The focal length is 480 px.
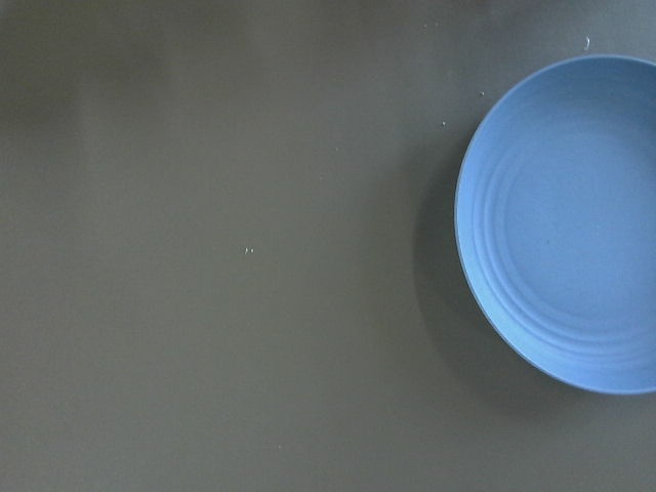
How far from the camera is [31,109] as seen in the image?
1.065ft

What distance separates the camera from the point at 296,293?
328mm

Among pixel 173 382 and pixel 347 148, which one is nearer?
pixel 173 382

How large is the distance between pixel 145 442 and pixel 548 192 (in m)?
0.327

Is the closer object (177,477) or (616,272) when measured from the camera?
(177,477)

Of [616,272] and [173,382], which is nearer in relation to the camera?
[173,382]

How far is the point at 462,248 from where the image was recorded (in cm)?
32.5

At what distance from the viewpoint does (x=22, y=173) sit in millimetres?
321

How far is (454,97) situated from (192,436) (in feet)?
0.979

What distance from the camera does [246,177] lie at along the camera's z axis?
1.089ft

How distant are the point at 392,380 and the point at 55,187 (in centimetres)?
26.4

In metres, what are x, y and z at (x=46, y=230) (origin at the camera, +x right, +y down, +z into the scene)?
(-0.189, -0.013, 0.319)

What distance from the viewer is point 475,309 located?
1.105 feet

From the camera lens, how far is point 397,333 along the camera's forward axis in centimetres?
33.1

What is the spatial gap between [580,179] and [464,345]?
0.484 feet

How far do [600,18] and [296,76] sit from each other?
0.236 meters

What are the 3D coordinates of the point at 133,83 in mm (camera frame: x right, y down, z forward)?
(-135, -115, 331)

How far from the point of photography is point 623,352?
33.2 cm

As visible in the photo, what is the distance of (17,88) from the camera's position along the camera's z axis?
1.067 ft

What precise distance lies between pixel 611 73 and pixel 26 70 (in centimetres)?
40.9

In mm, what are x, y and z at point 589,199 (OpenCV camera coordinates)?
(190, -36, 345)
